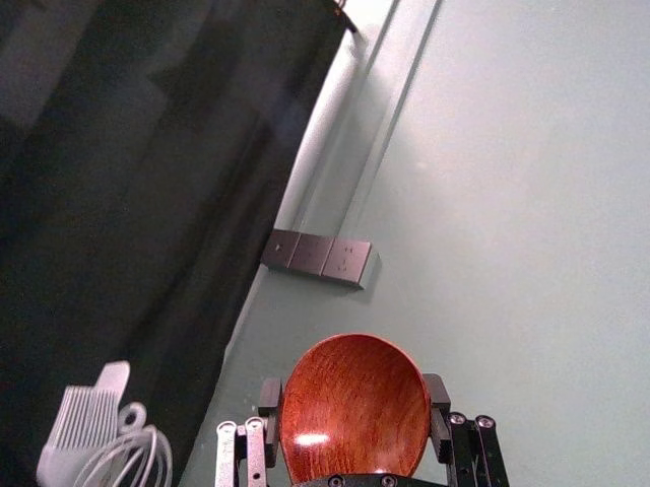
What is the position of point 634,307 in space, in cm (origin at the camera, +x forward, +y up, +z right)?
(57.5, -9.2, 45.0)

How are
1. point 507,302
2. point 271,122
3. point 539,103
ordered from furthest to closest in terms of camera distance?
1. point 271,122
2. point 539,103
3. point 507,302

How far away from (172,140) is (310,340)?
19.10 inches

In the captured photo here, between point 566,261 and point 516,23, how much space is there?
0.581m

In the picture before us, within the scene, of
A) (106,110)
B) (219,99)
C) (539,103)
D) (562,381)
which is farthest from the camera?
(219,99)

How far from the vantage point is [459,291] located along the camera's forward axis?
0.701m

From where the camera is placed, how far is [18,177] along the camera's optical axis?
0.639 metres

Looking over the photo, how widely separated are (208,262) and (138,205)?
0.593ft

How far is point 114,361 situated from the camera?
0.748 metres

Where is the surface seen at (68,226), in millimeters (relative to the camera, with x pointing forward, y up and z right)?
(690, 31, -445)

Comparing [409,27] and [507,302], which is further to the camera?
[409,27]

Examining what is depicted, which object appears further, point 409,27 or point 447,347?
point 409,27

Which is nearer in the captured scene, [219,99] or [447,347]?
[447,347]

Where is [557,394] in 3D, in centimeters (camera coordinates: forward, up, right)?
(57.4, -21.7, 33.7)

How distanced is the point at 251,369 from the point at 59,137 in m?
0.559

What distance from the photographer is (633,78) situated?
0.715 meters

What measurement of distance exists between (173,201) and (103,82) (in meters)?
0.242

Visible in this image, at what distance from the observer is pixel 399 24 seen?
107.2 cm

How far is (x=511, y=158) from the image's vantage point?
762mm

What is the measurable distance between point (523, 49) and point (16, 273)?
1063 millimetres

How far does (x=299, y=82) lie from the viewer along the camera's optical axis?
999mm

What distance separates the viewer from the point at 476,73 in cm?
88.3

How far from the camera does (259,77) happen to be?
3.019 ft
